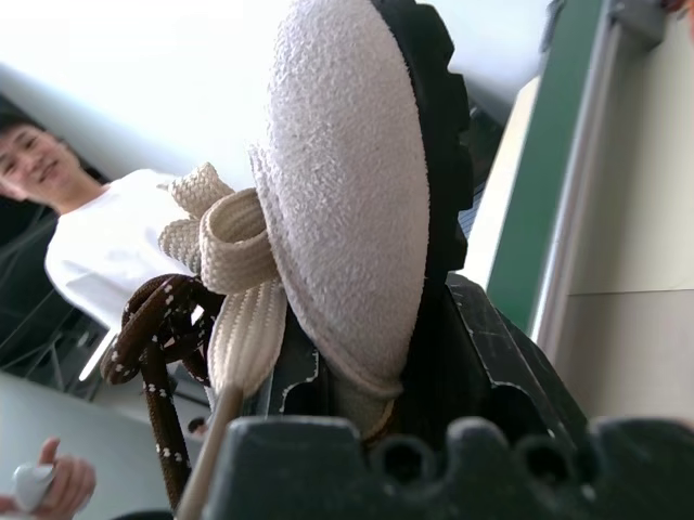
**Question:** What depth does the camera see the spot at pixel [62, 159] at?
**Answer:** 39.9 inches.

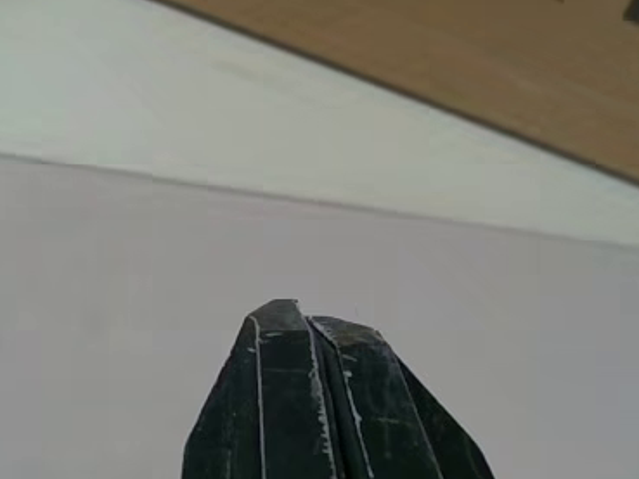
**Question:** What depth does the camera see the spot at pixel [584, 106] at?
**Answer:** 11.1 inches.

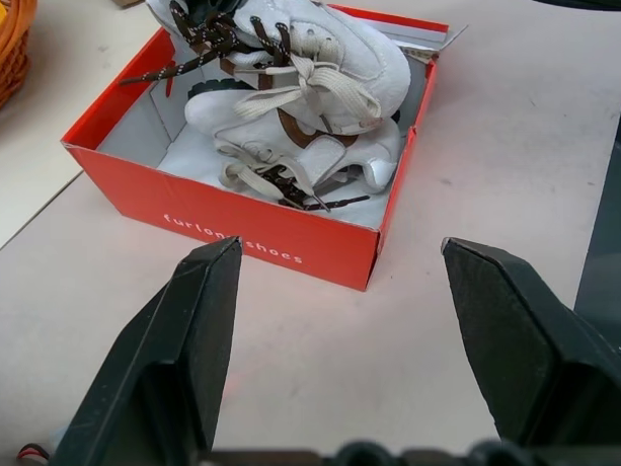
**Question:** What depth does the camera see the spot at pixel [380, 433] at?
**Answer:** 9.0 inches.

